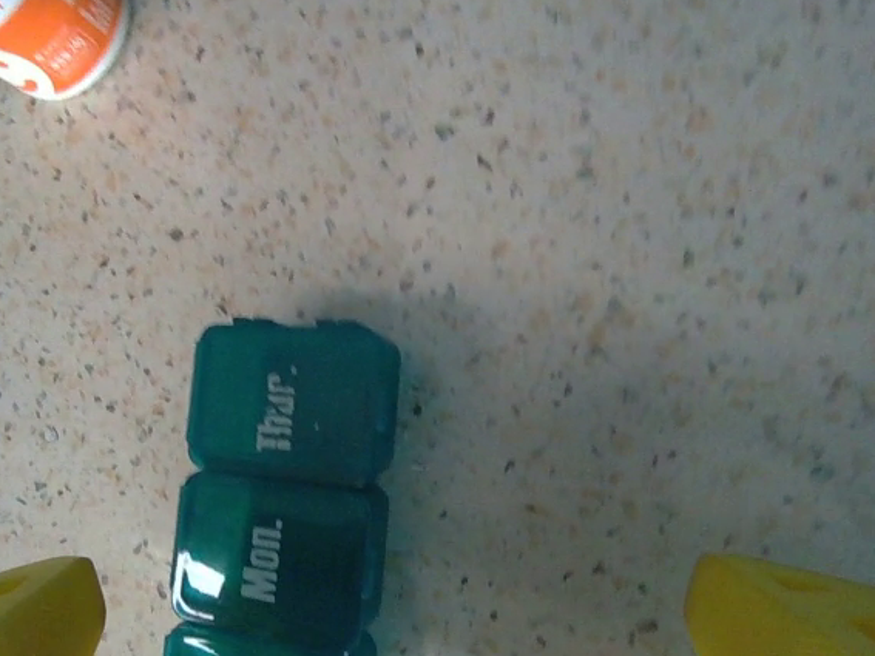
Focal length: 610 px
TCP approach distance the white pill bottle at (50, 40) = 9.8 centimetres
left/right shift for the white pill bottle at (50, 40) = 8.4 centimetres left
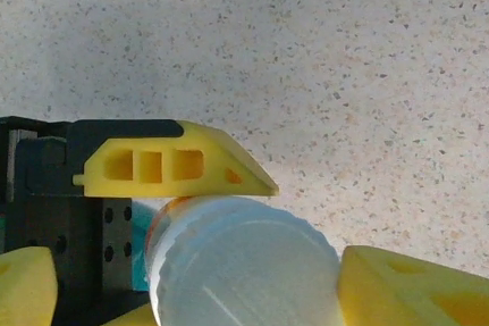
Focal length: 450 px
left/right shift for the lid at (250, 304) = 1.1 centimetres right
